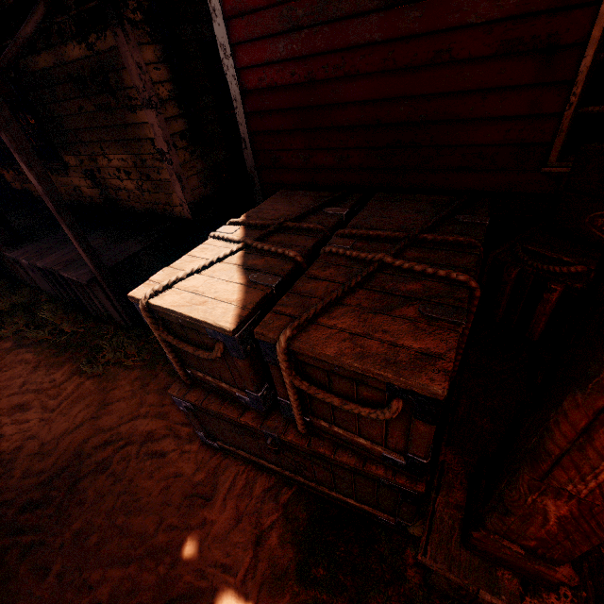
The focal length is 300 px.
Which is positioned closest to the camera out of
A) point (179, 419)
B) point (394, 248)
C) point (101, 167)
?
point (394, 248)

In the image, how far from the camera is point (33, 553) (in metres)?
2.54

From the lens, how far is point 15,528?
8.90 feet

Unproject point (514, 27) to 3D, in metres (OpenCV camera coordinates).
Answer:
(1.59, -2.04, 2.25)

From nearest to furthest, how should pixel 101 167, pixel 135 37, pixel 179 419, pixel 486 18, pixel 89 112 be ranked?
pixel 486 18
pixel 179 419
pixel 135 37
pixel 89 112
pixel 101 167

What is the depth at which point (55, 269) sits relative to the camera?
14.6ft

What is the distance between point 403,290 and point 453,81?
84.6 inches

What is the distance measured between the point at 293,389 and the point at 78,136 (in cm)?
651

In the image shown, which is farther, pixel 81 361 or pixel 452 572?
pixel 81 361

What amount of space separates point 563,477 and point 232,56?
14.4 ft

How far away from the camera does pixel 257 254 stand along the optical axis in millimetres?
2301

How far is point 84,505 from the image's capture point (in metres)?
2.79

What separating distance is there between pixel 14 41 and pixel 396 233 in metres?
4.08

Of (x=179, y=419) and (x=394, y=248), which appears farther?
(x=179, y=419)

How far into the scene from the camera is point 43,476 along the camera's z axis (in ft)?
10.0

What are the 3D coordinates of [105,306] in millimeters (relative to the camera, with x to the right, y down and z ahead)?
(-2975, 64, 4566)

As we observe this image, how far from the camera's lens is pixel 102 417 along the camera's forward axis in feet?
11.6

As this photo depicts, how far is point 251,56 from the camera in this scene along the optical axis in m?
3.29

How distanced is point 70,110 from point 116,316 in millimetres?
3715

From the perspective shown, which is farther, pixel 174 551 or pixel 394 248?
pixel 174 551

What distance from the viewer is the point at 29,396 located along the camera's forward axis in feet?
12.8

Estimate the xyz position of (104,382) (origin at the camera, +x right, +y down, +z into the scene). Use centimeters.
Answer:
(-258, 105, 394)

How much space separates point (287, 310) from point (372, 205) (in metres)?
1.54
